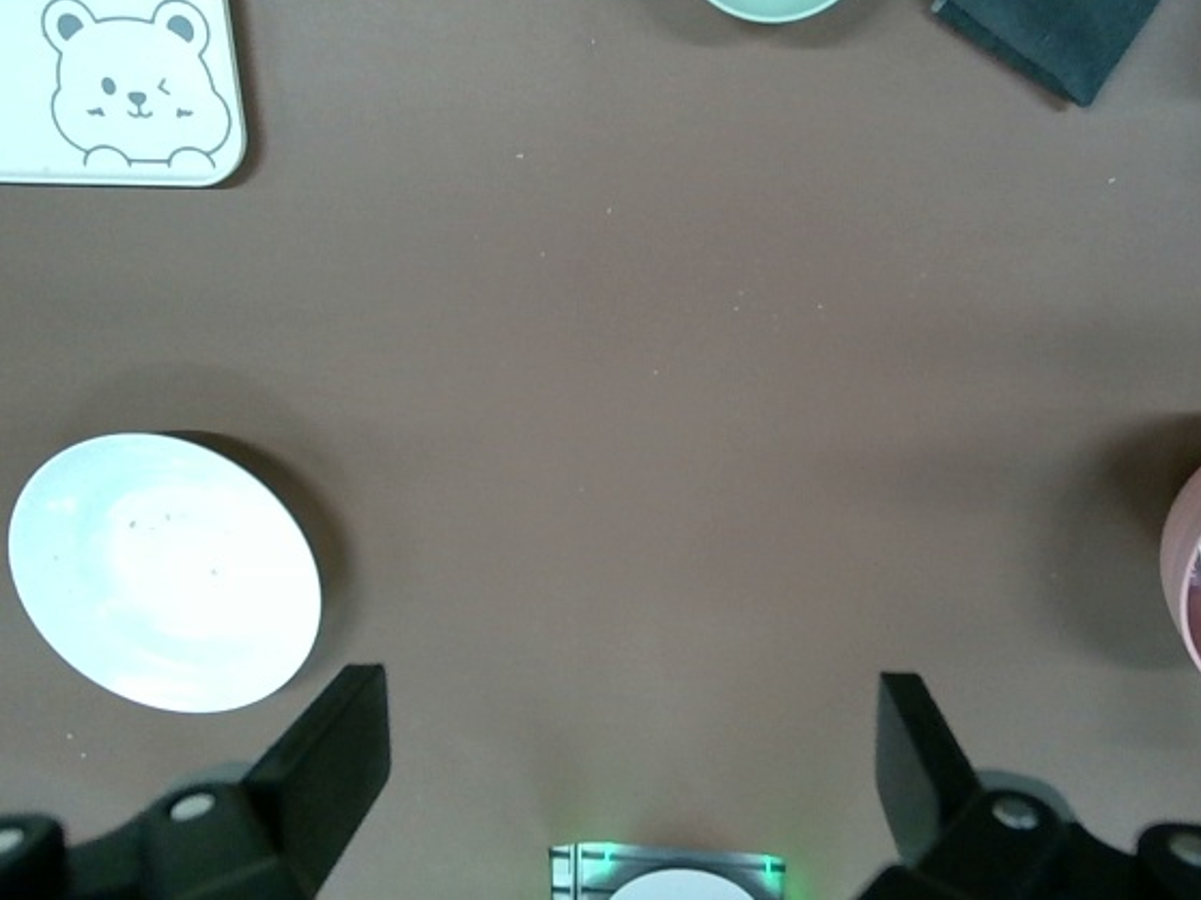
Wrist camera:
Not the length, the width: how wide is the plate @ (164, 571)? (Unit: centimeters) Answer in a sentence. The real-world width of the plate @ (164, 571) is close to 22.7 centimeters.
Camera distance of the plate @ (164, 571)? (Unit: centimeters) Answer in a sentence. From where the picture was taken, the plate @ (164, 571) is about 62.2 centimeters away.
